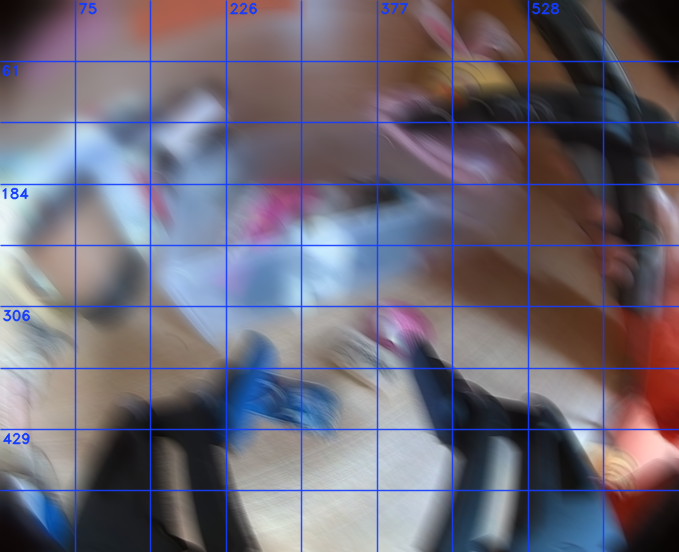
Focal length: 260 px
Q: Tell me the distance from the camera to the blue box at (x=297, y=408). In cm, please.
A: 13.2 cm
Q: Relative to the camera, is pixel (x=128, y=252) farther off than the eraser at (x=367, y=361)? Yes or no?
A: yes
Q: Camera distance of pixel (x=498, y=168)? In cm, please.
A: 13.1 cm
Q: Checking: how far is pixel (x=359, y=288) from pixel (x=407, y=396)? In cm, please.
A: 8.2 cm
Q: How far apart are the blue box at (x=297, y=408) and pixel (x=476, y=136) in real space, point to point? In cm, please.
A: 20.0 cm
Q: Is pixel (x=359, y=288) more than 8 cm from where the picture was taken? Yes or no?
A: yes
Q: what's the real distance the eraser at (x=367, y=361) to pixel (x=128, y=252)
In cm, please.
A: 21.5 cm
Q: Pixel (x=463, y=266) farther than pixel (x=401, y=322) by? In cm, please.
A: 4.6 cm
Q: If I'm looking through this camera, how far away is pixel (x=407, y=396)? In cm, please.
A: 14.4 cm
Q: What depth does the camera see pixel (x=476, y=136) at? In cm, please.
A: 13.6 cm
